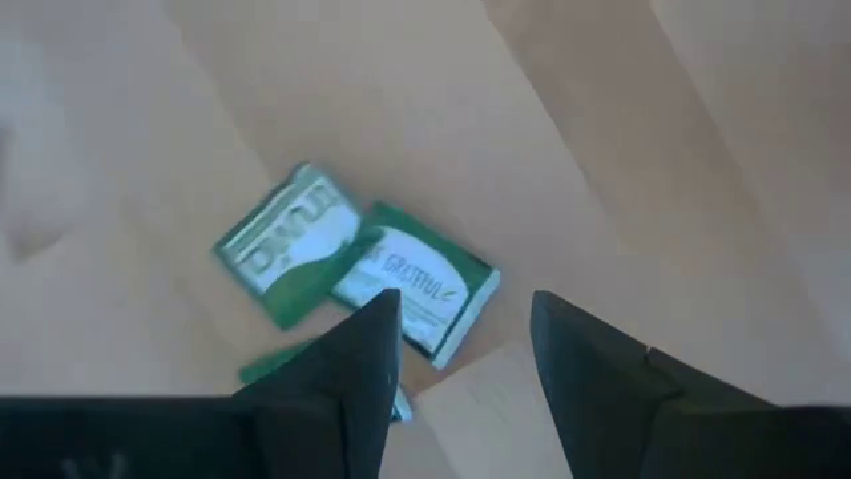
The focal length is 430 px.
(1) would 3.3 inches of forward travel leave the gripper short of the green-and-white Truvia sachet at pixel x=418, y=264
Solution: Nope
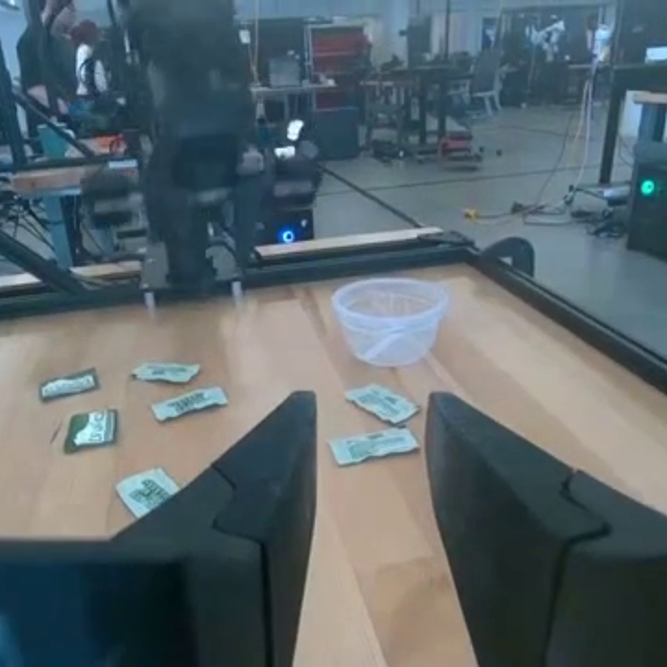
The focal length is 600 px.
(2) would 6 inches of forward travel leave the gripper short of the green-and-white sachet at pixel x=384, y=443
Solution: Yep
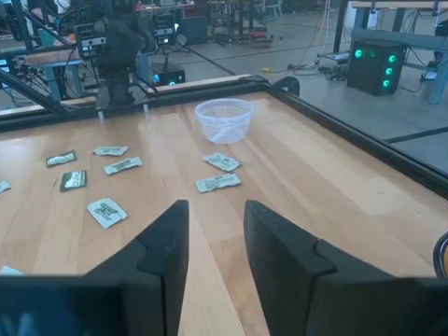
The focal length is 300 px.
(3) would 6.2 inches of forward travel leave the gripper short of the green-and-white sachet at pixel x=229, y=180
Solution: Yep
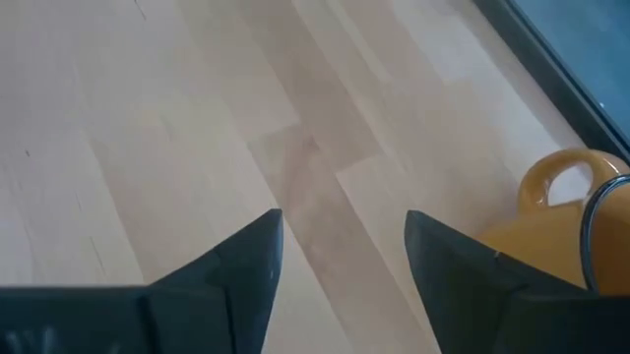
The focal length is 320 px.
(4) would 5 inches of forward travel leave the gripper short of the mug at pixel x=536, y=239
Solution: Nope
